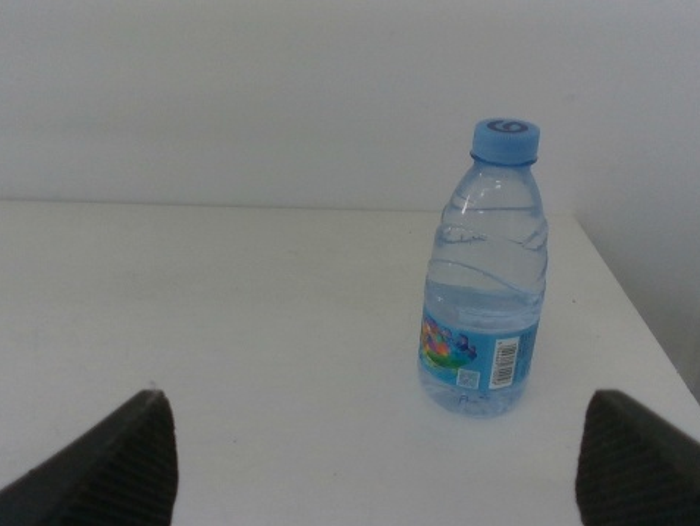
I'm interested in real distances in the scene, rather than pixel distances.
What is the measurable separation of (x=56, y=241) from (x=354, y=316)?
0.275 metres

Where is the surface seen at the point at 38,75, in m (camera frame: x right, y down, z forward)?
(-0.275, -0.165, 0.583)

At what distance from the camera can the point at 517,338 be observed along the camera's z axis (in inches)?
13.94

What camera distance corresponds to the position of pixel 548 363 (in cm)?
43.2

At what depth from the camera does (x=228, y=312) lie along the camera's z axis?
0.473 m

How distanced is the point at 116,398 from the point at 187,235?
8.80 inches

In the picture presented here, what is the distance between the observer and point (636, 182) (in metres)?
0.638

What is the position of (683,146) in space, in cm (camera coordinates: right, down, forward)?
(30.6, -10.7, 62.1)

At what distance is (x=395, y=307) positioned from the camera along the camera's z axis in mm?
486

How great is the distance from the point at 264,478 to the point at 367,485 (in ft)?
0.170

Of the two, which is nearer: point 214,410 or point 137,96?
point 214,410

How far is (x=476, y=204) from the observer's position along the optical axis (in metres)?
0.334

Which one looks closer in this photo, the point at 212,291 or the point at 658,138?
the point at 212,291

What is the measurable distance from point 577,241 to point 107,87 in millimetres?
442

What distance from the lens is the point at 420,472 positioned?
1.121ft

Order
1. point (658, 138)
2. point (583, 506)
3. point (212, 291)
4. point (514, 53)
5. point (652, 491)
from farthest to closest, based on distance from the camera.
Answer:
point (658, 138)
point (514, 53)
point (212, 291)
point (583, 506)
point (652, 491)

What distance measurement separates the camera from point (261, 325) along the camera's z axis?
0.458 meters

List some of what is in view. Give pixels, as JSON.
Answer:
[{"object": "small clear water bottle", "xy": [487, 278]}]
